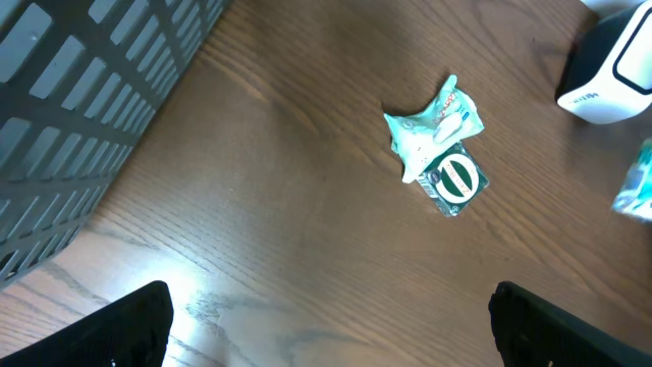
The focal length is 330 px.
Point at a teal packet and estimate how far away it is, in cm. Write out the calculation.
Position in the image: (453, 179)
Edges: (432, 198), (475, 163)
Size in the image = √((475 - 432)² + (198 - 163)²) = 55 px
Physical size ≈ 6.7 cm
Distance = focal length × physical size / size in the image = 330 × 6.7 / 55 = 40.2 cm
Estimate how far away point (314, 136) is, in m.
0.361
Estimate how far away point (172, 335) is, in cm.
32.7
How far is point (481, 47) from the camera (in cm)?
41.2
